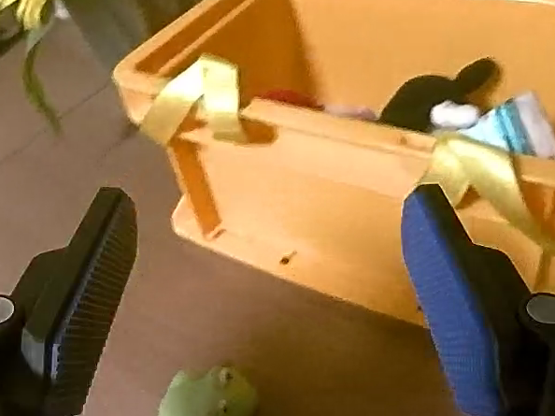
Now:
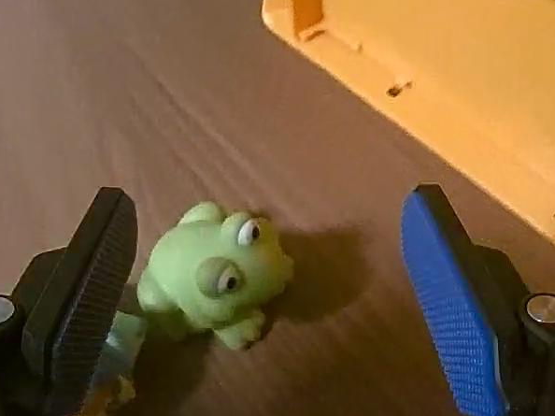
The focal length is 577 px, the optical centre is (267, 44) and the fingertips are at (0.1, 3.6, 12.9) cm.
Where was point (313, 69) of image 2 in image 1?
[222, 258]
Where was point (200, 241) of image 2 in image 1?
[194, 392]
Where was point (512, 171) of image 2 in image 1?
[379, 291]
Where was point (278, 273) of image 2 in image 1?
[250, 397]
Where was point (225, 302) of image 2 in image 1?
out of view
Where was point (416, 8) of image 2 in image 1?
[285, 207]
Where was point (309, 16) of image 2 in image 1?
[210, 222]
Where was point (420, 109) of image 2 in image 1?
[305, 268]
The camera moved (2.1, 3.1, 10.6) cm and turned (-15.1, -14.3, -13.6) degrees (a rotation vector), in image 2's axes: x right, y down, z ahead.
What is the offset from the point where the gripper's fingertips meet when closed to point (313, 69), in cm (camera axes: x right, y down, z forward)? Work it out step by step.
Same point in image 1: (222, 258)
Lens distortion: too large to triangulate
Depth by eye ≈ 29.2 cm
Right of the camera = (x - centre x) * depth / focal length = (313 - 267) * 29.2 / 577 = 2.3 cm
Down from the camera = (y - centre y) * depth / focal length = (69 - 44) * 29.2 / 577 = 1.3 cm
From the fingertips = (right, down, depth) - fingertips = (2.3, 1.3, 29.2) - (0.1, 3.6, 12.9) = (2.2, -2.3, 16.3) cm
Between the fingers? no
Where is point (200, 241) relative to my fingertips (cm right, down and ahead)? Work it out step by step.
Same point in image 1: (194, 392)
Lens distortion: too large to triangulate
Depth by eye ≈ 18.7 cm
Right of the camera ≈ -2.3 cm
Down from the camera ≈ 6.7 cm
From the fingertips = (right, down, depth) - fingertips = (-2.3, 6.7, 18.7) - (0.1, 3.6, 12.9) = (-2.4, 3.1, 5.8) cm
Between the fingers? no
